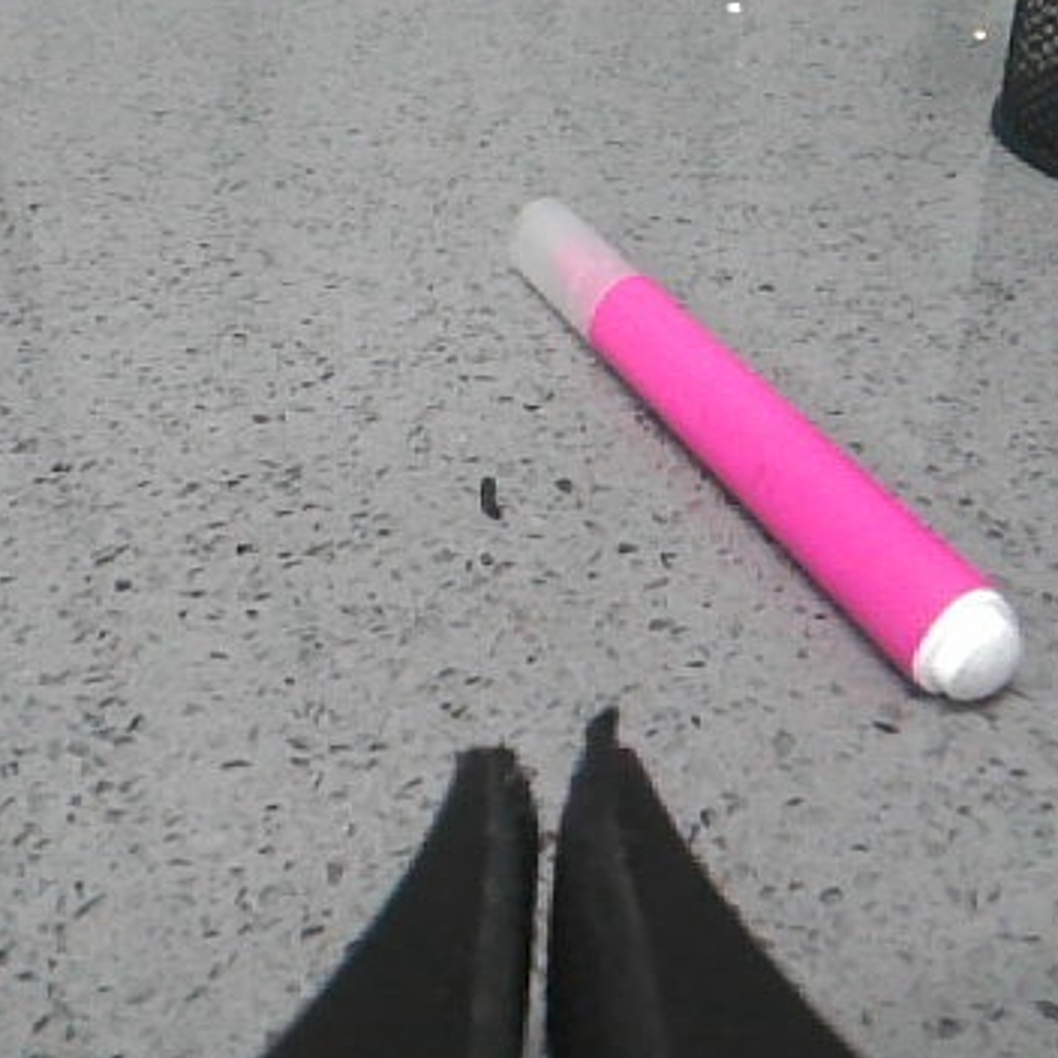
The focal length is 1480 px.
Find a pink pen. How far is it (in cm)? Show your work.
Position in the image: (885, 566)
Endpoints: (724, 486), (799, 411)
Apparent span = √((799 − 724)² + (486 − 411)²) = 106 px
Actual span ≈ 1.5 cm
Distance = focal length × actual span ÷ apparent span = 1480 × 1.5 ÷ 106 = 20.9 cm
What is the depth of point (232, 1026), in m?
0.153
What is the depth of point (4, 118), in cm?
35.1
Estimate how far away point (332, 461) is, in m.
0.235
